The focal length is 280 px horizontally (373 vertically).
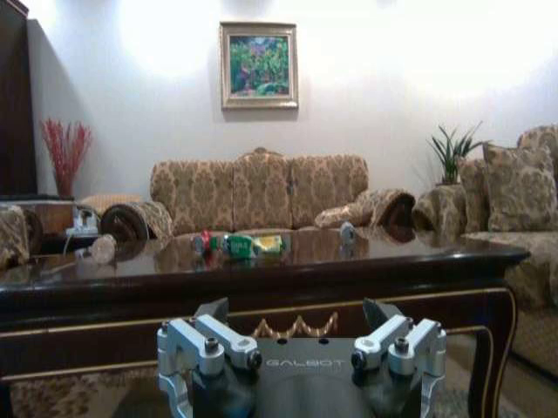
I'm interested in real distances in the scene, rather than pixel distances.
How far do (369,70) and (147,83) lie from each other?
2.279m

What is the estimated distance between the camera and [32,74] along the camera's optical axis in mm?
2652

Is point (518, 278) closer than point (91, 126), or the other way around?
point (518, 278)

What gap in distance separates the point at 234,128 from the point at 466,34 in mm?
2672

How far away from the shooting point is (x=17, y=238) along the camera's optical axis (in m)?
1.412

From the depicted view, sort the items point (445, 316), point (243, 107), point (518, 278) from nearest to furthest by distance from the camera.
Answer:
point (445, 316)
point (518, 278)
point (243, 107)

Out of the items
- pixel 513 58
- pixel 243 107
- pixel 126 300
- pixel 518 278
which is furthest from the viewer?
pixel 513 58

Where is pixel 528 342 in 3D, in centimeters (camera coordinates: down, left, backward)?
(44.9, -113.4, -129.6)

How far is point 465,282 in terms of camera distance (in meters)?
0.902

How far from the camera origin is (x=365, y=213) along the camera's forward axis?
86.31 inches

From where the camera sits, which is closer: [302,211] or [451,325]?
[451,325]

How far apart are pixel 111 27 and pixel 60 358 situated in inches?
108.69

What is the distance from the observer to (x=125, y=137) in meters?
2.763

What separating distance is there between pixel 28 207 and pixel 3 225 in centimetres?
68.8

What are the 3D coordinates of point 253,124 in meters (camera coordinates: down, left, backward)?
(-0.679, 0.301, -2.905)

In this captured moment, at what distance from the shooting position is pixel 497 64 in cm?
316.2

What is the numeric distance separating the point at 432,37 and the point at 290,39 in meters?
1.568

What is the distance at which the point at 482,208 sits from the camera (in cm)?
171.1

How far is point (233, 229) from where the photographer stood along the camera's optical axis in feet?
8.248

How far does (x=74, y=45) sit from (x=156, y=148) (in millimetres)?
1042

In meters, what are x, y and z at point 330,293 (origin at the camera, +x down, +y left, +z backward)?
(0.182, -0.146, -0.855)

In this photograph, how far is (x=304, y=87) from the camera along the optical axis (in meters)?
2.951

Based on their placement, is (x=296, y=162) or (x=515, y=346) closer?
(x=515, y=346)
